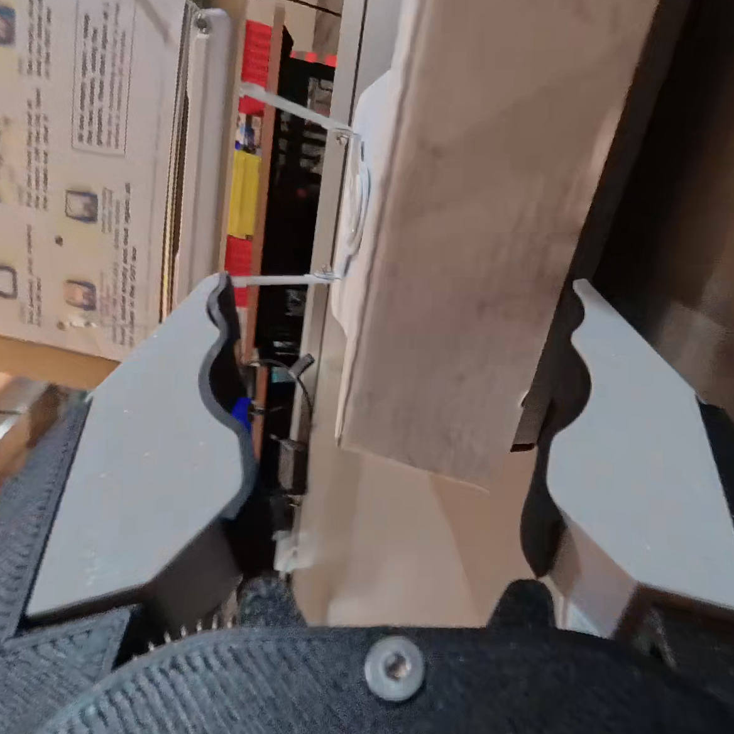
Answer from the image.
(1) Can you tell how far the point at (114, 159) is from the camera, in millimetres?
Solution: It's roughly 351 mm from the lens.
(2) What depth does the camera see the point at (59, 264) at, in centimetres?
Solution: Roughly 38.3 cm.
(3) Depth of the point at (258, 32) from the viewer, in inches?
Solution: Roughly 63.1 in.
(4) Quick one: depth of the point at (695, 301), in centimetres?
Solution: That's 11.9 cm.
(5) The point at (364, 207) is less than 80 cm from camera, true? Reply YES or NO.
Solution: YES
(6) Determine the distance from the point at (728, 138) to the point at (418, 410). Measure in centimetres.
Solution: Close to 10.3 cm.
